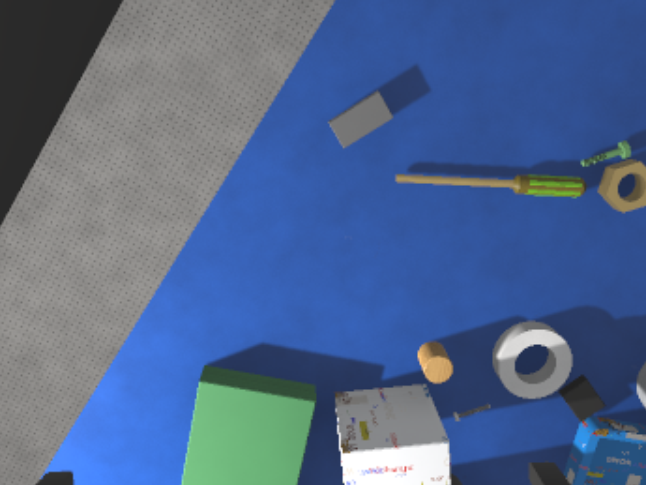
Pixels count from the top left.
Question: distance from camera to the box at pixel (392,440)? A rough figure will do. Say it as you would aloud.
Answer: four hundred ninety-one millimetres

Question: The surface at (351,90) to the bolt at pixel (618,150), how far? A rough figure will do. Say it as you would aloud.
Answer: one hundred ninety-four millimetres

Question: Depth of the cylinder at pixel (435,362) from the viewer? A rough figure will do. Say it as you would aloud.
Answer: five hundred thirty-nine millimetres

